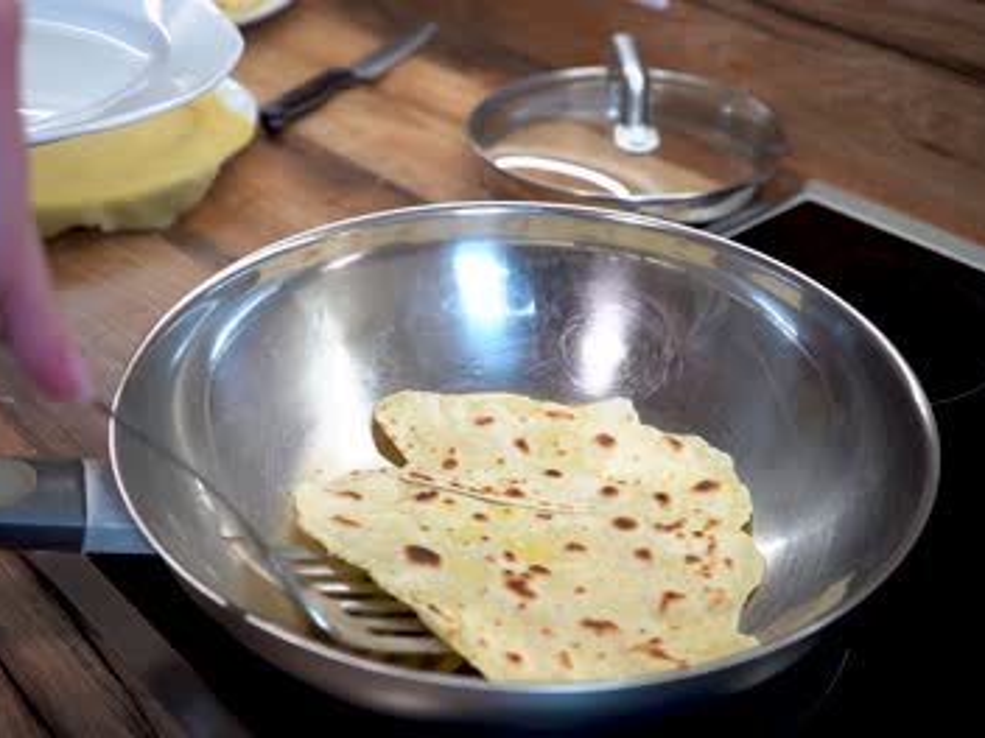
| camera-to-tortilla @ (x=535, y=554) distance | 33 inches |
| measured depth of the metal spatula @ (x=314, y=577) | 32 inches |
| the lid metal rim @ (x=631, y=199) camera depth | 40 inches |
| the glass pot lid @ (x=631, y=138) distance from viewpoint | 44 inches |
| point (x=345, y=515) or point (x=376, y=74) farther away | point (x=376, y=74) |
